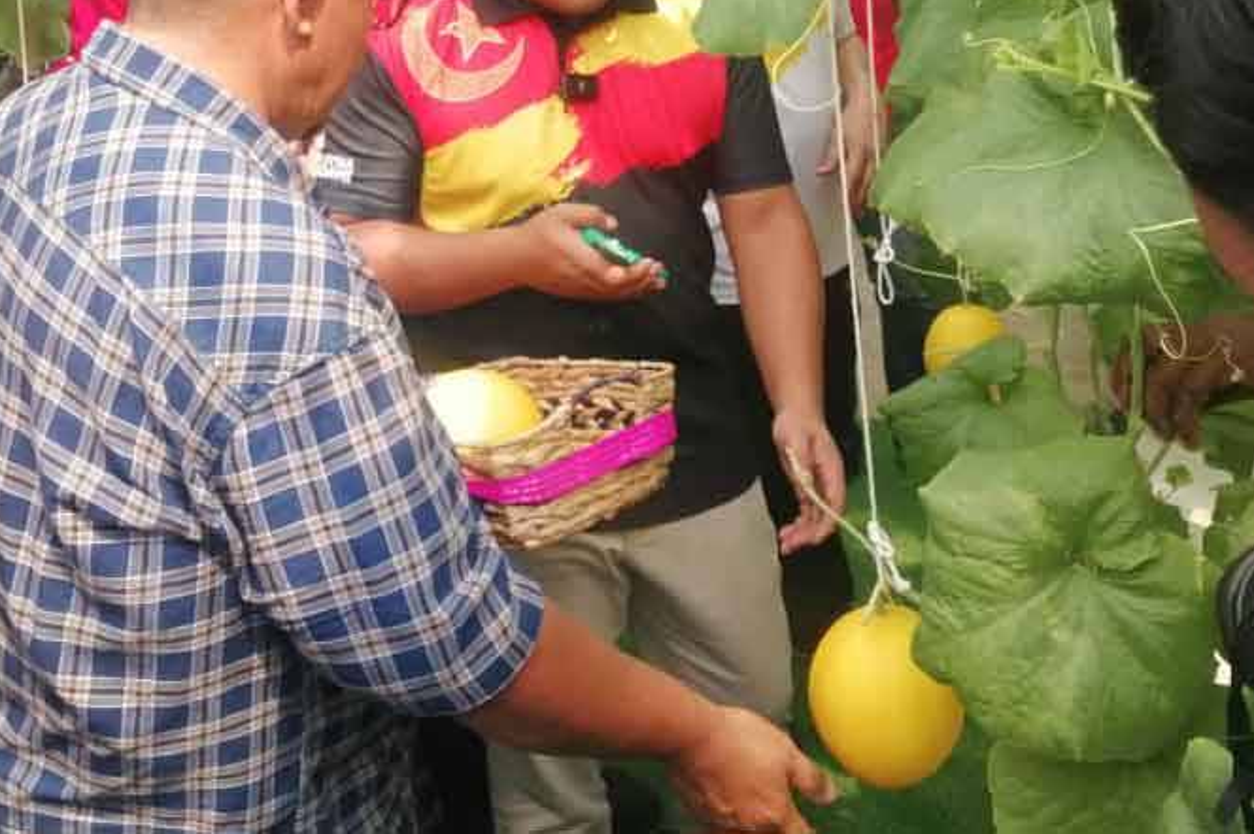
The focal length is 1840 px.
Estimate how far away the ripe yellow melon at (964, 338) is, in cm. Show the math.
Edges: (923, 364), (1002, 318)
Real size ≈ 9.9 cm
Size in the image = √((1002 - 923)² + (364 - 318)²) = 91 px
Depth = focal length × real size / size in the image = 1840 × 9.9 / 91 = 200.2 cm
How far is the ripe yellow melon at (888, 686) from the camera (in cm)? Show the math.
Edges: (839, 618), (921, 783)
Real size ≈ 16.5 cm
Size in the image = √((921 - 839)² + (783 - 618)²) = 184 px
Depth = focal length × real size / size in the image = 1840 × 16.5 / 184 = 165.0 cm
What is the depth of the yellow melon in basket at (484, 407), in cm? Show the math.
Edges: (430, 406), (541, 406)
Real size ≈ 10.5 cm
Size in the image = 541 - 430 = 111 px
Depth = focal length × real size / size in the image = 1840 × 10.5 / 111 = 174.1 cm
